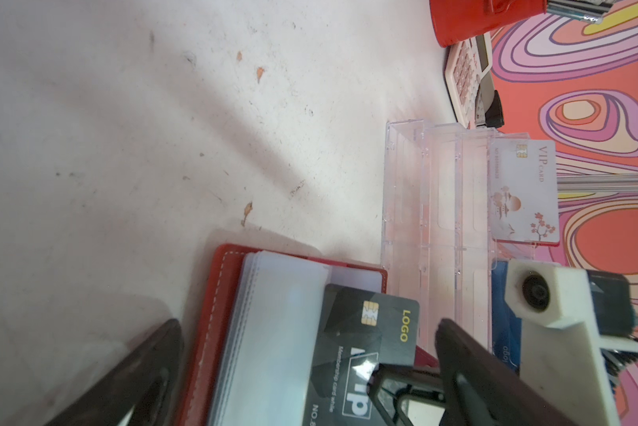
Query: vertically in the picture, does the white card seen at <524, 213> go down or up to reach the dark grey VIP credit card seen at <368, 323>?
Result: down
Query: In this photo, with respect to the dark grey VIP credit card seen at <368, 323>, does the white card seen at <524, 213> appear left or right?
Result: right
Query: Is the white card seen at <524, 213> narrower than 0.1 m or not?
Result: Yes
Query: The white card seen at <524, 213> is staying where it is; to get the dark grey VIP credit card seen at <368, 323> there, must it go farther from the camera or closer to it?
Result: farther
